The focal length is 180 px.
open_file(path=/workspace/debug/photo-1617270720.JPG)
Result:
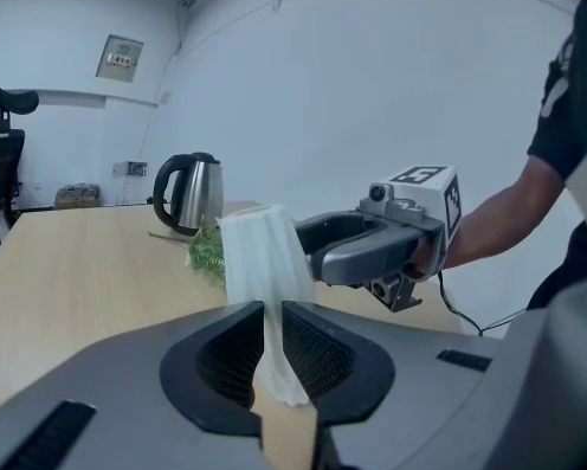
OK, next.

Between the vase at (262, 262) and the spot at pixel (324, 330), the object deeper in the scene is the vase at (262, 262).
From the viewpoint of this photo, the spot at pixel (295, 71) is 0.687 meters away.
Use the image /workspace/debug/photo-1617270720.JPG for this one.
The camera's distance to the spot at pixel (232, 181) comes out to 1.035 meters.
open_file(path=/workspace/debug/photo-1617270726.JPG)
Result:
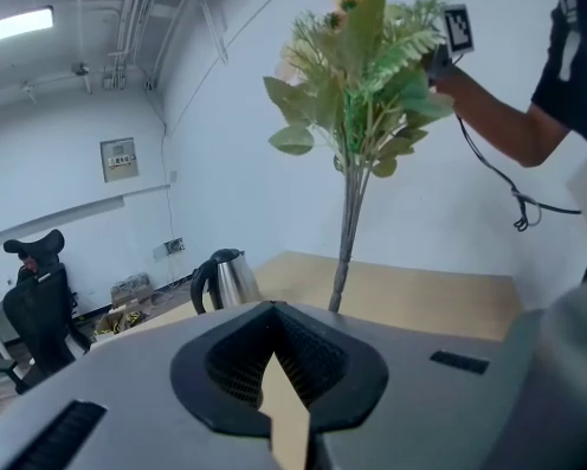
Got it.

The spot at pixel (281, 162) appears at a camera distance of 0.831 meters.
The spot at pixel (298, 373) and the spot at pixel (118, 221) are 2.661 meters apart.
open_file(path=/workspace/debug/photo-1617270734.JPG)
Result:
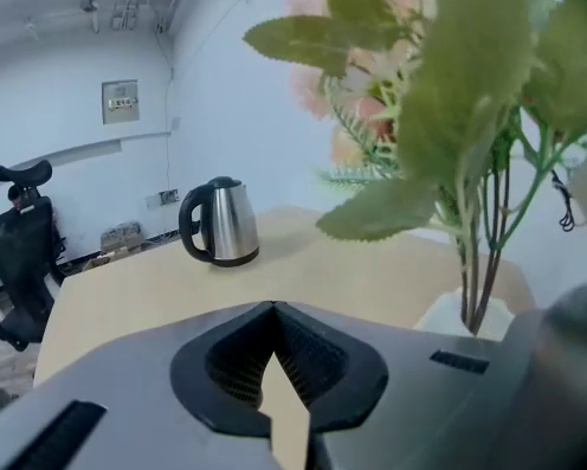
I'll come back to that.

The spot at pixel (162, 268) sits 0.413 meters from the camera.
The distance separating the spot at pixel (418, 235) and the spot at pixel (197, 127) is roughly 1.860 meters.
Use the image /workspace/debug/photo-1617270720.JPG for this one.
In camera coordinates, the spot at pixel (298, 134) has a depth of 0.752 meters.
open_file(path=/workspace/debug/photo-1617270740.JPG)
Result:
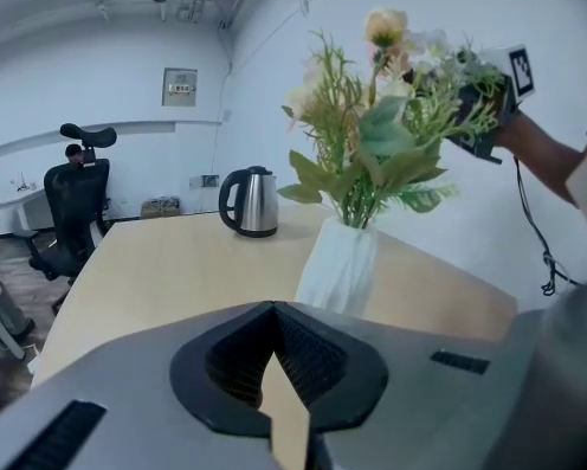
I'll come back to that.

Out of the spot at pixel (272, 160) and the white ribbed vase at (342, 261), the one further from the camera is the spot at pixel (272, 160).
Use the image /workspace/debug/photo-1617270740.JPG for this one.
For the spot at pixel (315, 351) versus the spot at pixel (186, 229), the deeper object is the spot at pixel (186, 229).
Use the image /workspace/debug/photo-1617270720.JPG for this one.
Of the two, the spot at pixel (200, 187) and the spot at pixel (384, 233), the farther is the spot at pixel (200, 187).
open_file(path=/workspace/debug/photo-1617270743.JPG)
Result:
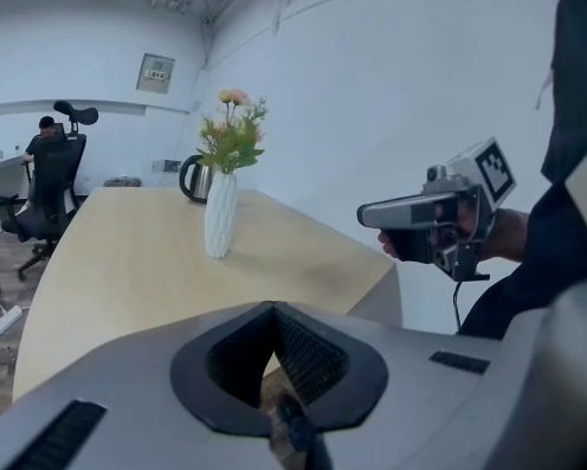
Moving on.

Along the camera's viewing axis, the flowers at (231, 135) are 0.289 meters out.
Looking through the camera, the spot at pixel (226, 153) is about 0.301 meters away.
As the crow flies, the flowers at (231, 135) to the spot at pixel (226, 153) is 0.035 meters.
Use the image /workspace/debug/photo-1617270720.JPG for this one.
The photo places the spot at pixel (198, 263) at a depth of 0.318 meters.
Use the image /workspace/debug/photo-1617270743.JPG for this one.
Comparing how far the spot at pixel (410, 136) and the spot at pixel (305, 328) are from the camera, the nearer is the spot at pixel (305, 328).
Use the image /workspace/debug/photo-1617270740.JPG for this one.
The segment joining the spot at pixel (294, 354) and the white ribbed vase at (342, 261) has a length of 0.069 meters.
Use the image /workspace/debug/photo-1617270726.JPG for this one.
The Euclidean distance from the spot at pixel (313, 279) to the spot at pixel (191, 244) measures 2.180 meters.
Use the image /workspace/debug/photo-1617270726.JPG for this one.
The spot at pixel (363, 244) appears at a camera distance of 0.707 meters.
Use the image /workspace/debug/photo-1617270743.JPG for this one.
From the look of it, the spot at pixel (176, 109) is 1.869 meters from the camera.
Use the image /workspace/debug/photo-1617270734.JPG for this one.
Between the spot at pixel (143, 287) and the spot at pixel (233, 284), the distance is 0.229 meters.
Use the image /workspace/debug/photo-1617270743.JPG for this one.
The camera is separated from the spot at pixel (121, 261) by 0.282 meters.
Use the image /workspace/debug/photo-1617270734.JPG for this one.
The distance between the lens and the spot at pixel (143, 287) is 0.337 meters.
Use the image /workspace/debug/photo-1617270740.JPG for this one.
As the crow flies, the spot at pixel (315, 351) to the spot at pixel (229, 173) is 2.453 meters.
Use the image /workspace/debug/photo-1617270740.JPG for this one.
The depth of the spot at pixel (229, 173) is 2.195 meters.
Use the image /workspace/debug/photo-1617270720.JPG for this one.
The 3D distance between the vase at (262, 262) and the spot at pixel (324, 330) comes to 0.057 meters.
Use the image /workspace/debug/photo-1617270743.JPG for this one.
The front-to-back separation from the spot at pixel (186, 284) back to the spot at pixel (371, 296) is 0.178 meters.
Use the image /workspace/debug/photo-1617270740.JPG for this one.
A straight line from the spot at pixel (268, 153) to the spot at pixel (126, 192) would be 2.173 meters long.
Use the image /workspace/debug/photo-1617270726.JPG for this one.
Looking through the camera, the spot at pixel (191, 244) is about 2.261 meters away.
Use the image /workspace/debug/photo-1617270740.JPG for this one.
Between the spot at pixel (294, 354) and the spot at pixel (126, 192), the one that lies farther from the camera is the spot at pixel (126, 192).
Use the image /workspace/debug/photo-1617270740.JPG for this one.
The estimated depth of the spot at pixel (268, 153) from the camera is 1.360 meters.
